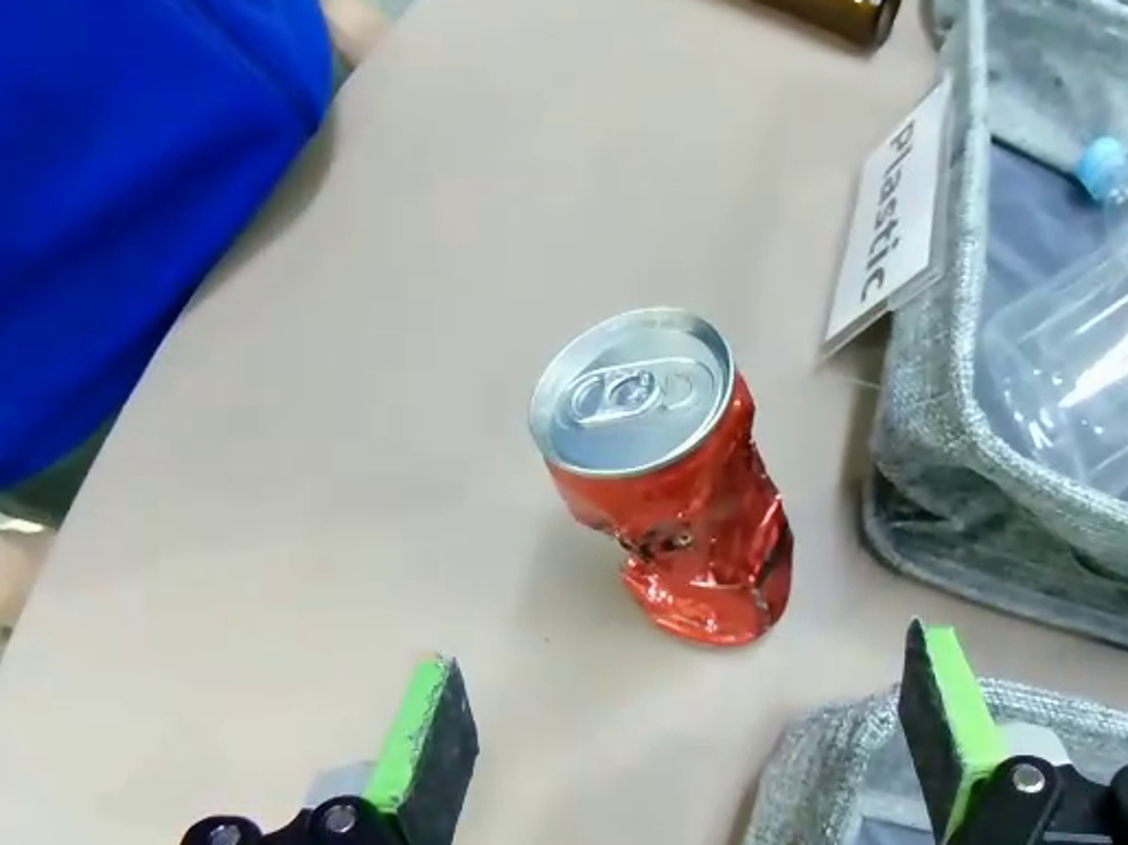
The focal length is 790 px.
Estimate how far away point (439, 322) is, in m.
0.338
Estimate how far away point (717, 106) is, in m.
0.384
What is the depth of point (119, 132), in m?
0.288
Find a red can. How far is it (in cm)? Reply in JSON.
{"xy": [642, 408], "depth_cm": 17.7}
